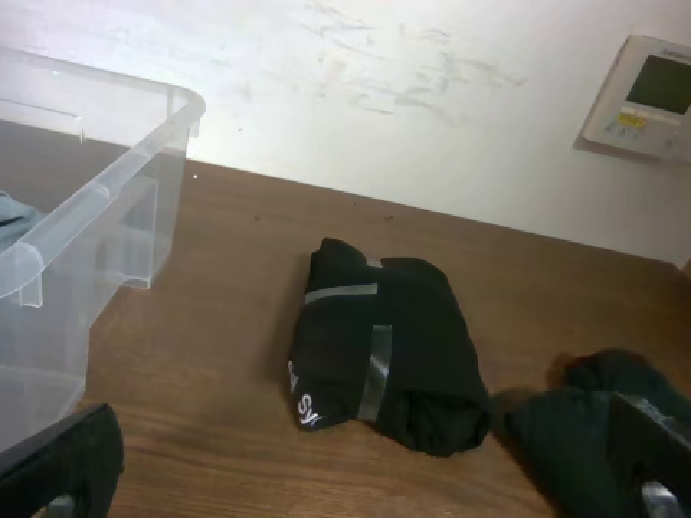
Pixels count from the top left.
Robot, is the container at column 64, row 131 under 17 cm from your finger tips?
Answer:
no
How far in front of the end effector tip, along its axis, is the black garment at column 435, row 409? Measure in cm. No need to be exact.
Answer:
15 cm.
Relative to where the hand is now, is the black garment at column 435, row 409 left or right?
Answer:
Right!
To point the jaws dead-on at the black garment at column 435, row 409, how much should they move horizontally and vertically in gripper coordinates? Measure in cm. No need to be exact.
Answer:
6 cm to the right and 13 cm down.
